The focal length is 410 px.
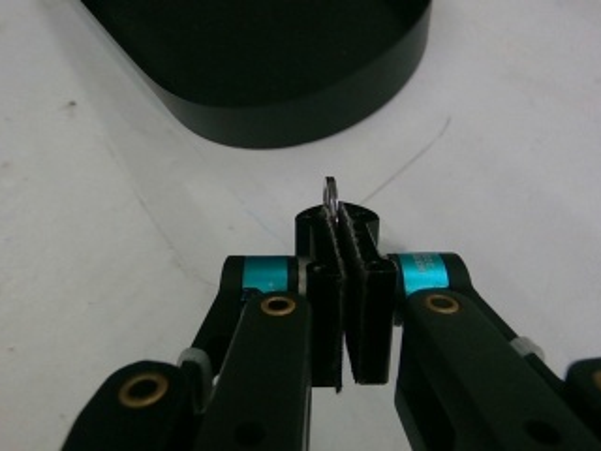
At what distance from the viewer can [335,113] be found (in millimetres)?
178

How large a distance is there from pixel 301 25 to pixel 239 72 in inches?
1.77

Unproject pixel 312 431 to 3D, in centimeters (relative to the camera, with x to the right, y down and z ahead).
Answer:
(0.4, 6.9, 13.8)

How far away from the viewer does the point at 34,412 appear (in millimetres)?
157

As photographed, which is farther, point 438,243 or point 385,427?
point 438,243

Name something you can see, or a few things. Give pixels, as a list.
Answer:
- small metal key ring (329,192)

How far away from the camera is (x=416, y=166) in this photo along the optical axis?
176mm

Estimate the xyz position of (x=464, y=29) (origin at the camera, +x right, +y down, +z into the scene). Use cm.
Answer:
(8.3, -9.9, 20.6)

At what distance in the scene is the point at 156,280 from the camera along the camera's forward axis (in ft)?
0.567

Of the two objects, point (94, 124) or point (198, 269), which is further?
point (94, 124)

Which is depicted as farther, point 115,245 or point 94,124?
point 94,124

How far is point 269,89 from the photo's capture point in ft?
0.690

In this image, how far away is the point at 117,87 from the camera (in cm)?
23.5

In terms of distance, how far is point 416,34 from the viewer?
0.570 ft

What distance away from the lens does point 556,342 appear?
0.136 metres

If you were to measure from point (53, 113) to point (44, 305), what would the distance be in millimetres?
120

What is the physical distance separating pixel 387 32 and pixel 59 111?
19.1cm

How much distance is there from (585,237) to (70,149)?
0.243m
